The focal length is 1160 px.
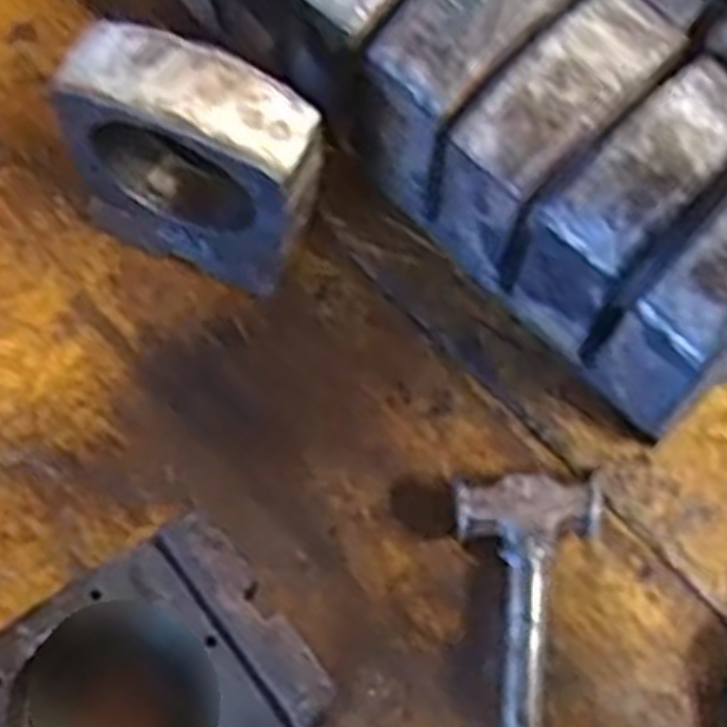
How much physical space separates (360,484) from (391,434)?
0.043 meters

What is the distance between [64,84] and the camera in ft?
2.343

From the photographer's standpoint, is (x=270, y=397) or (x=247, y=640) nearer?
(x=247, y=640)

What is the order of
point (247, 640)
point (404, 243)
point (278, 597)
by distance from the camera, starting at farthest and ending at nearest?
1. point (404, 243)
2. point (278, 597)
3. point (247, 640)

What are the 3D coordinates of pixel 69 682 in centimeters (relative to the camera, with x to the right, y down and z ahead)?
(-18.7, 20.3, 72.7)

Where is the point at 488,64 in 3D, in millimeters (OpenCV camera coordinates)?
(76, -183, 715)

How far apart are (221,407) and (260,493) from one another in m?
0.069

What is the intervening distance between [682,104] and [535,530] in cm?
28.5

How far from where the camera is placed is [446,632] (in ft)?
2.552

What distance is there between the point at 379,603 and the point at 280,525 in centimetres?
8.7

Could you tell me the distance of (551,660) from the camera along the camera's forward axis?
0.778 metres

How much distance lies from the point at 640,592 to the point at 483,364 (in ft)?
0.634

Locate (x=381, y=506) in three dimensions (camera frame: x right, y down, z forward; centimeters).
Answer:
(1.2, 10.0, 80.8)

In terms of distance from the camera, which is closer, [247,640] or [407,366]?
[247,640]

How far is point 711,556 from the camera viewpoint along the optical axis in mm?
803

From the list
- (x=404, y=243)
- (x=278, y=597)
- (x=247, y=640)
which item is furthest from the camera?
(x=404, y=243)

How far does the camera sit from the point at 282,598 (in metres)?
0.776

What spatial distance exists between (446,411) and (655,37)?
287mm

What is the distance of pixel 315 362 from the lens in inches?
33.12

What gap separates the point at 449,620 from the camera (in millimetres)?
781

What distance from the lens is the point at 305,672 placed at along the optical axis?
2.283 ft

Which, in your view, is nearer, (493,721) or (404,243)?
(493,721)

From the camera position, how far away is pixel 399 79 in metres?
0.727
